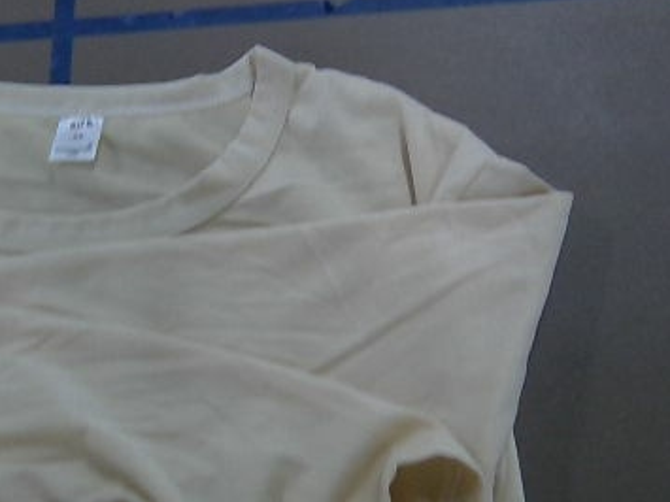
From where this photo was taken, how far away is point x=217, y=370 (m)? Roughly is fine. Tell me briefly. From where the picture was taken, point x=217, y=370 is about 0.36 metres away.
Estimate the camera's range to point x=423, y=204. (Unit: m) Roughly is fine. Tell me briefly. In this image, the depth of point x=423, y=204 is roughly 0.38 metres.
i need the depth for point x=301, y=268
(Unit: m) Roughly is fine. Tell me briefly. Point x=301, y=268 has a depth from the camera of 0.37 metres.
